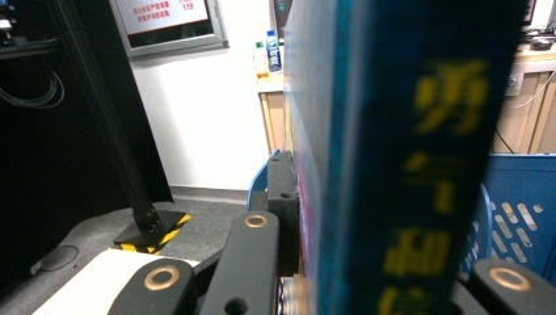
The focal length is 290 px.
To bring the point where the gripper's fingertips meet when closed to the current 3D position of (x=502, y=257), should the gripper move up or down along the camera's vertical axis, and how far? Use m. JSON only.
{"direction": "down", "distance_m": 0.089}

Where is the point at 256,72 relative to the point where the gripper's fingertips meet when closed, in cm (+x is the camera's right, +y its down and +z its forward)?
(-11.1, -42.4, 129.5)

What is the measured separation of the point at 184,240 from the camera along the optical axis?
155.0 cm

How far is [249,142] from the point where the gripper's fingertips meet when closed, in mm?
1498

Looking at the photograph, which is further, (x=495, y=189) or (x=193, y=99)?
(x=193, y=99)

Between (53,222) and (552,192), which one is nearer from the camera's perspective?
(552,192)

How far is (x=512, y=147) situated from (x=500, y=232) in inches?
50.07

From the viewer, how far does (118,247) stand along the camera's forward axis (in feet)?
5.214

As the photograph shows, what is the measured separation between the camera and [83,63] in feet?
4.126

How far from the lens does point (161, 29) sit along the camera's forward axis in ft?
4.726

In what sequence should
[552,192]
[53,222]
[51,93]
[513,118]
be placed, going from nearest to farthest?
[552,192] < [513,118] < [51,93] < [53,222]

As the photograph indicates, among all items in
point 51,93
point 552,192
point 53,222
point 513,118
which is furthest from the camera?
point 53,222

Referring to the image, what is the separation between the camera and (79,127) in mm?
1452

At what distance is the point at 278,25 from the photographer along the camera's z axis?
153.6 centimetres

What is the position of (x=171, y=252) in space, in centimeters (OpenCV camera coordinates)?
(-55.3, 49.7, 148.1)

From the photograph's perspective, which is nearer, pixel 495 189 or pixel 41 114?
pixel 495 189

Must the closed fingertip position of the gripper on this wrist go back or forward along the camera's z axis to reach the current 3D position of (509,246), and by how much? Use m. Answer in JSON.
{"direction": "forward", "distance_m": 0.148}

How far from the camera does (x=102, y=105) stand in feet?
4.431

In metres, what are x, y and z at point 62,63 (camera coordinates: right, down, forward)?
(-0.989, -0.431, 1.300)

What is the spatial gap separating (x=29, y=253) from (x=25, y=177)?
1.235 feet

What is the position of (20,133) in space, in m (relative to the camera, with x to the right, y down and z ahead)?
(-1.139, -0.107, 1.253)

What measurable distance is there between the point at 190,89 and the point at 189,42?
0.248 m

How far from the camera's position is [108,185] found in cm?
160.4

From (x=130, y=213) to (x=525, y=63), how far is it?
211.2 cm

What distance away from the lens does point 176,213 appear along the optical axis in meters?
1.776

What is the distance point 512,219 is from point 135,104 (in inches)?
58.80

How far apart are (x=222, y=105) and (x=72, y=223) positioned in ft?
3.435
